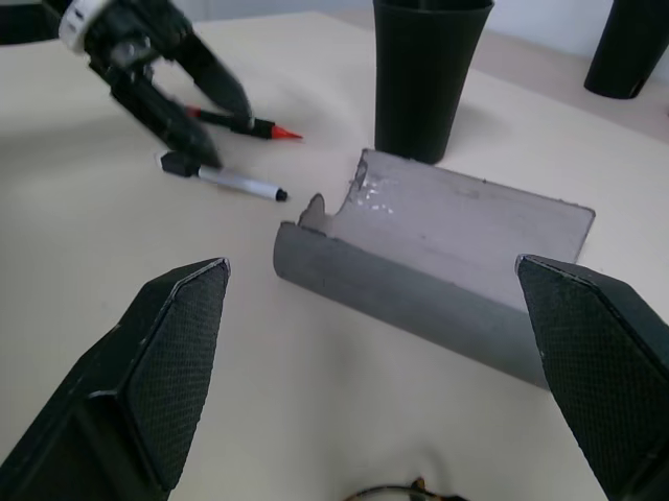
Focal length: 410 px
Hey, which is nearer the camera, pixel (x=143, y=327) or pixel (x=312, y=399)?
pixel (x=143, y=327)
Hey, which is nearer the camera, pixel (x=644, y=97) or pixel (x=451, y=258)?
pixel (x=451, y=258)
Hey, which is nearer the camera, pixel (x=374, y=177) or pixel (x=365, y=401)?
pixel (x=365, y=401)
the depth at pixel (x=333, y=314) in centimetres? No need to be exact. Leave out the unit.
21
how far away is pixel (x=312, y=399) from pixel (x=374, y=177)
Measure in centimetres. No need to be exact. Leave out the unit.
16
